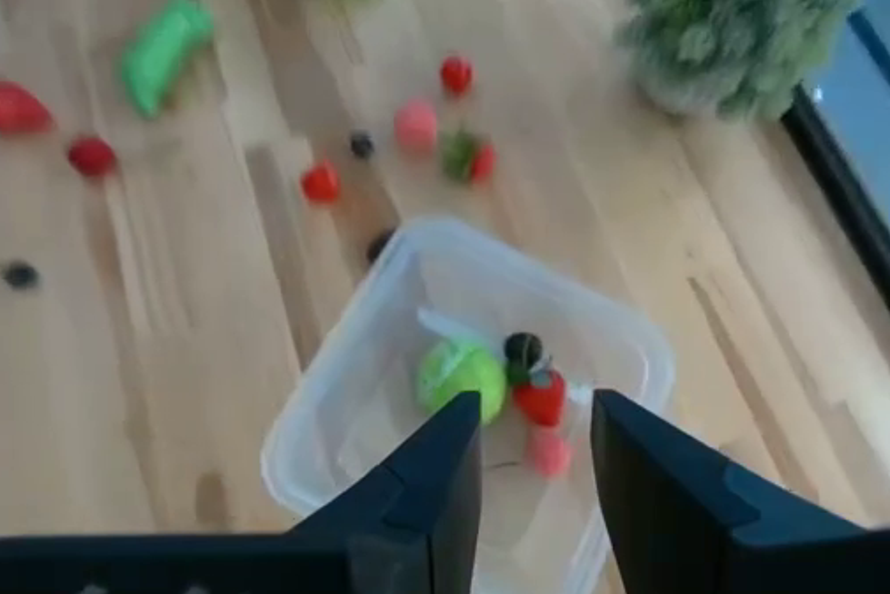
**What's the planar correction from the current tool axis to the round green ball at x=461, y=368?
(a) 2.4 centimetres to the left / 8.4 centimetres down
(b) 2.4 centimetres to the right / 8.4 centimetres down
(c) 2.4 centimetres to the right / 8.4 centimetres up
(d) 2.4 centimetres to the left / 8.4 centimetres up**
(a)

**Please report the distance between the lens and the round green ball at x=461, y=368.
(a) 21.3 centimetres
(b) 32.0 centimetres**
(b)

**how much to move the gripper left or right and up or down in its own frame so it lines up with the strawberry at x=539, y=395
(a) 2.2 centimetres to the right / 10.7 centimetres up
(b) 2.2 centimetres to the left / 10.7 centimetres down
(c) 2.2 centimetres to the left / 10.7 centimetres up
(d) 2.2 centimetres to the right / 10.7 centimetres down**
(d)

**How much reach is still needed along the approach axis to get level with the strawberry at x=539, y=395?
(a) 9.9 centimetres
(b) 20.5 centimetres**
(b)

